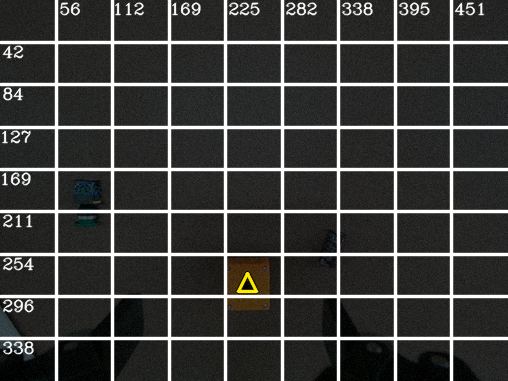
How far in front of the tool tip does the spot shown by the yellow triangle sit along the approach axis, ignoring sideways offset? 0.324 m
